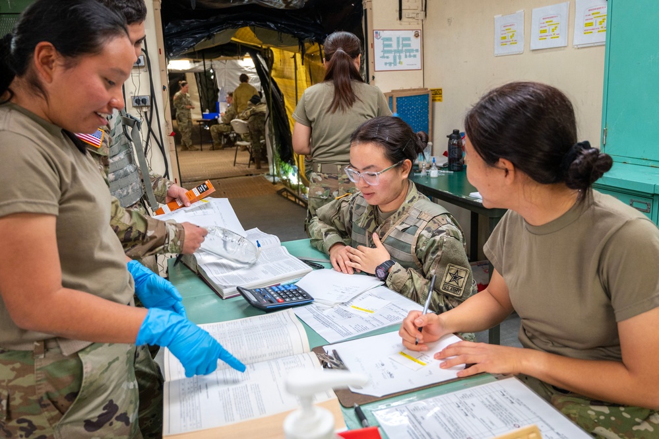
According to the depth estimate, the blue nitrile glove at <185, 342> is 1161 millimeters from the camera.
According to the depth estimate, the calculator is 1630 millimeters from the camera.
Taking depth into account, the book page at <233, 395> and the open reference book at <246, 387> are 28 millimeters apart.
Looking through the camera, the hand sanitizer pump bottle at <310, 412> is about 783 millimeters away.
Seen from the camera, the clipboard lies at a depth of 1193 millimeters.
